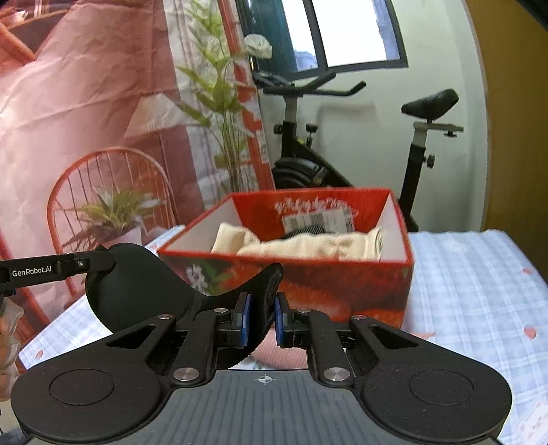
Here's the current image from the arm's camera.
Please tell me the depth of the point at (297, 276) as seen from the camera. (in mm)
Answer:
267 millimeters
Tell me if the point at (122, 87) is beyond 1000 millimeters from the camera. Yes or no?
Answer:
no
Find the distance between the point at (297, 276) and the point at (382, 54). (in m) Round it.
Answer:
1.57 meters
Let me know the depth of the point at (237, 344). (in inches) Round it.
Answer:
4 inches
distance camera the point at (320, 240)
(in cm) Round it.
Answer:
39 centimeters
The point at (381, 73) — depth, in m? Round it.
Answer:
1.08 meters
